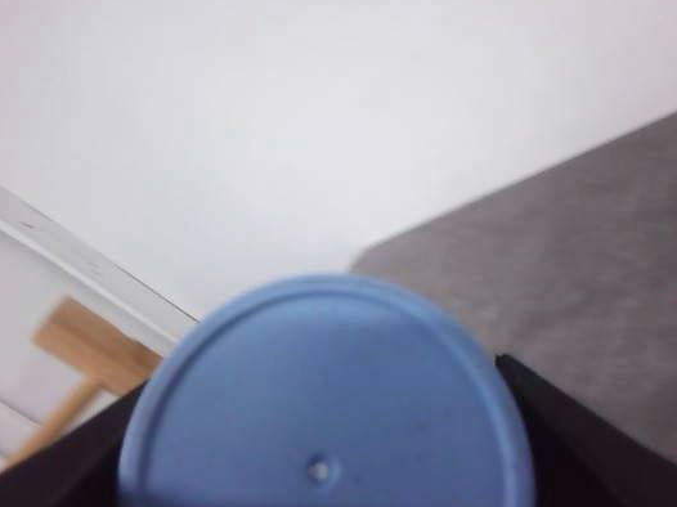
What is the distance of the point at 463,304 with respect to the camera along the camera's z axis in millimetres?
691

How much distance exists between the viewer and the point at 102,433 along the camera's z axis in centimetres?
9.3

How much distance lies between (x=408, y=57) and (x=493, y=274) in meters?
0.28

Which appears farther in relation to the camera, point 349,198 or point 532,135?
point 349,198

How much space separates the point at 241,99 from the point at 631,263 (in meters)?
0.65

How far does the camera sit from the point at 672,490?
76 millimetres

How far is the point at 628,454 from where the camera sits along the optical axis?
0.09 m

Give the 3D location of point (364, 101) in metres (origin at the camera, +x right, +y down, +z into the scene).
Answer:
(0.037, -0.213, 0.806)

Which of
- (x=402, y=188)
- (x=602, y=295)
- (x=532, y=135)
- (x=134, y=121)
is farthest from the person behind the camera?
(x=134, y=121)

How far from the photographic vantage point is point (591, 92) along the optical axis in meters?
0.62

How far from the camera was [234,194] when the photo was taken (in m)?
1.19

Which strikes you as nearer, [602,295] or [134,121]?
[602,295]

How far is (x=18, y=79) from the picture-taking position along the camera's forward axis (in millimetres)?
1261

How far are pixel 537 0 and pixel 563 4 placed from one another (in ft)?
0.08

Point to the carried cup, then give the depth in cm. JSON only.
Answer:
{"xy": [322, 427], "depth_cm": 8.9}

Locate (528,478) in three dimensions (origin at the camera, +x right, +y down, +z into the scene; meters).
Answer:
(0.028, 0.033, 0.087)

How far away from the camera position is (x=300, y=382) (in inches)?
3.56

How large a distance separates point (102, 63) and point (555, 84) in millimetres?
794
